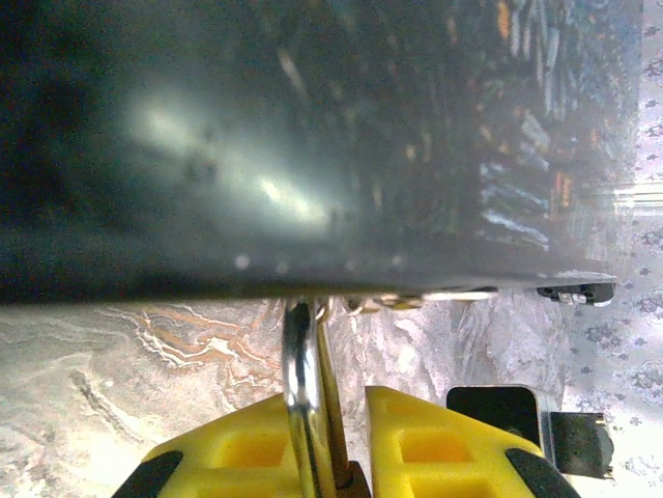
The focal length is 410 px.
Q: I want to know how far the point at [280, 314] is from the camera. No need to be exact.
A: 14 centimeters.
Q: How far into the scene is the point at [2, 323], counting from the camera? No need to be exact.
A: 8 centimeters.
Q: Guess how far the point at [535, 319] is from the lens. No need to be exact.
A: 41 centimeters.
